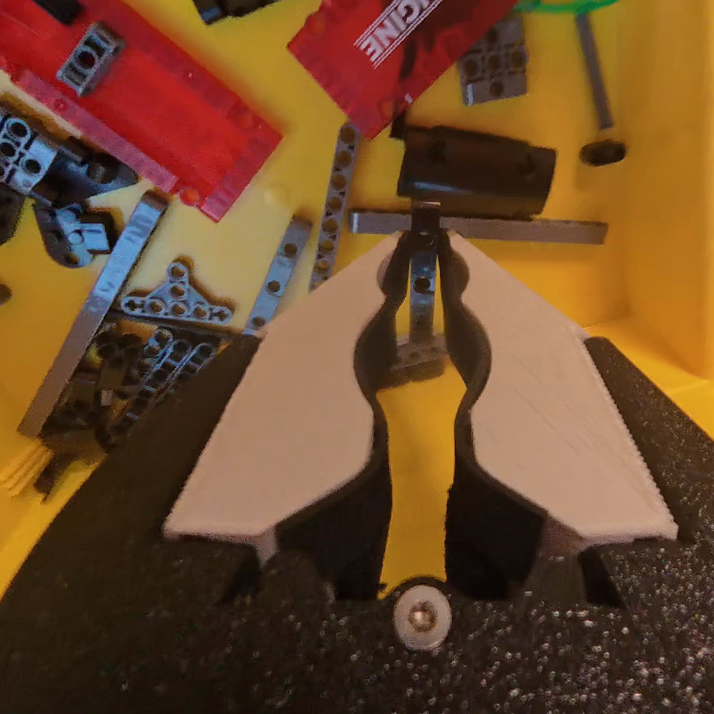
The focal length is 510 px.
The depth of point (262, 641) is 5.6 centimeters.
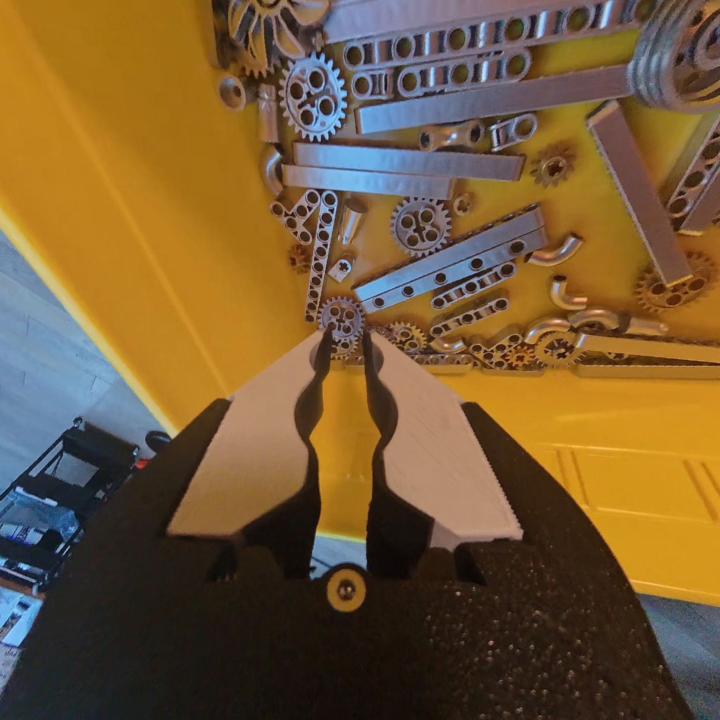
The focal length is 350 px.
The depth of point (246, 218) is 14.1 centimeters.
